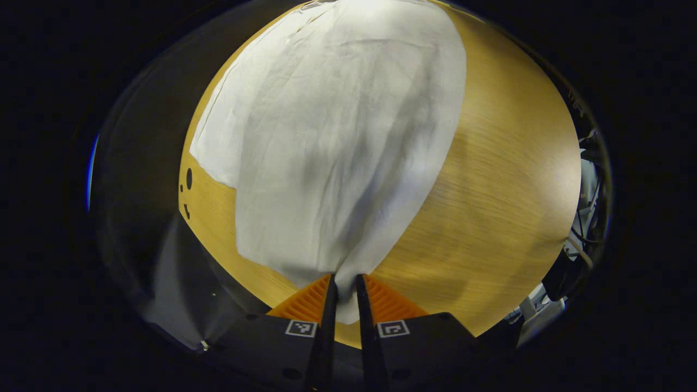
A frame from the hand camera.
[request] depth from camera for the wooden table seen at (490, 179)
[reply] 10.0 cm.
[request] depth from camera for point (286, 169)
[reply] 15.2 cm.
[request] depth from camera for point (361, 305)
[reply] 9.1 cm.
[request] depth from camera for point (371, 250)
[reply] 12.8 cm.
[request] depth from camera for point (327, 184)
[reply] 13.9 cm.
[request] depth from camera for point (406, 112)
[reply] 11.5 cm.
